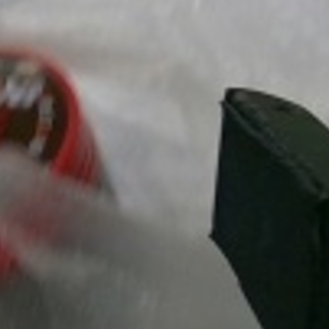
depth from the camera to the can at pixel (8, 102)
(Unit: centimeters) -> 15.8 centimetres
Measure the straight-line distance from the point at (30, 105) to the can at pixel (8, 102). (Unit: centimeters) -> 0.6 centimetres
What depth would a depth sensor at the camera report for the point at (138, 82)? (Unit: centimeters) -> 25.9 centimetres
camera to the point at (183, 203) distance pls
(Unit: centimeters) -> 22.0 centimetres
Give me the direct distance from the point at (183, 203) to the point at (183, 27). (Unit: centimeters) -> 9.0 centimetres
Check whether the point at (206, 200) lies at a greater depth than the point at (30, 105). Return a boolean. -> True
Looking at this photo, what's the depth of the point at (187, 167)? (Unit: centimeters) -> 23.0 centimetres
